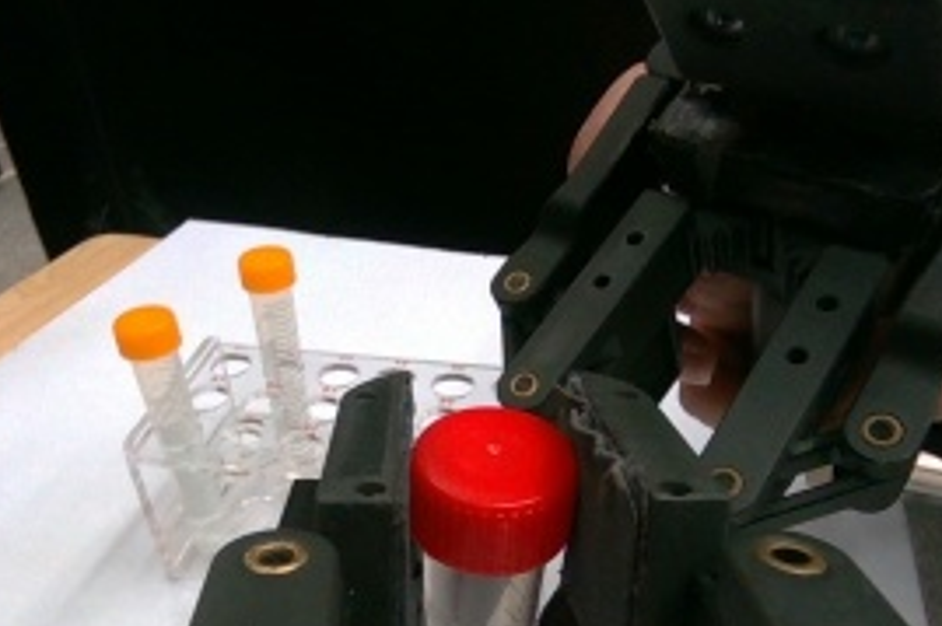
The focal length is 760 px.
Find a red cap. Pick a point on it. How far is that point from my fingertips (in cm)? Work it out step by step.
Where the fingertips would meet: pixel (481, 464), depth: about 11.4 cm
Red cap: pixel (492, 456), depth: about 9.5 cm
Ahead = object depth - fingertip depth = 9.5 - 11.4 = -1.9 cm
Right of the fingertips: about 0.0 cm
Down from the fingertips: about -0.2 cm
Distance = sqrt(ahead^2 + right^2 + down^2) = sqrt((-1.9)^2 + 0.0^2 + (-0.2)^2) = 1.9 cm
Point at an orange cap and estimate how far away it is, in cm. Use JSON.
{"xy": [145, 326], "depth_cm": 25.5}
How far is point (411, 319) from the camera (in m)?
0.48
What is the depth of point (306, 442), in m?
0.29
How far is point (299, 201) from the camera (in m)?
1.29
